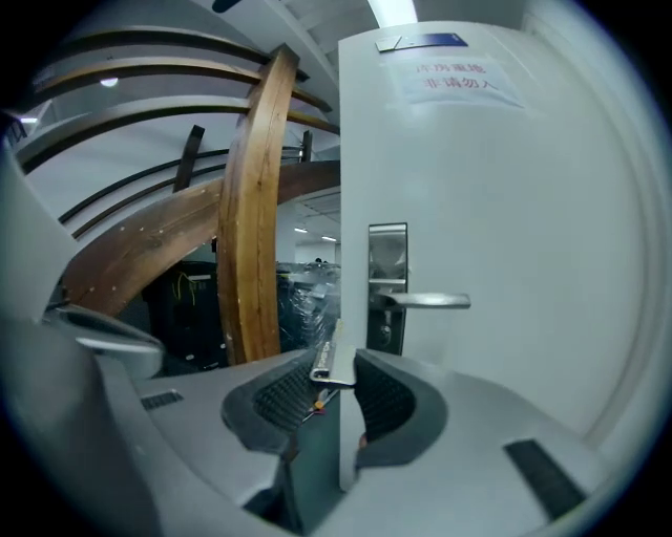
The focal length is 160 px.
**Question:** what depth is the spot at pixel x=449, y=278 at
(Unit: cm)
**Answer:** 22.5 cm

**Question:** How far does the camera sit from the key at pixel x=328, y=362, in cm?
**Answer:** 9.5 cm

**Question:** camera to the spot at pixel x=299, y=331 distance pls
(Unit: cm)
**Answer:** 92.2 cm

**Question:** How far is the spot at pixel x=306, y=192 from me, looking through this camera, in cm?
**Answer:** 88.9 cm

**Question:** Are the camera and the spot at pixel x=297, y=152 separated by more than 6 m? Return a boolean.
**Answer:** false

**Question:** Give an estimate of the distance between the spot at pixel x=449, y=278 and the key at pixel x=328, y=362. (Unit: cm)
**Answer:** 23.3 cm

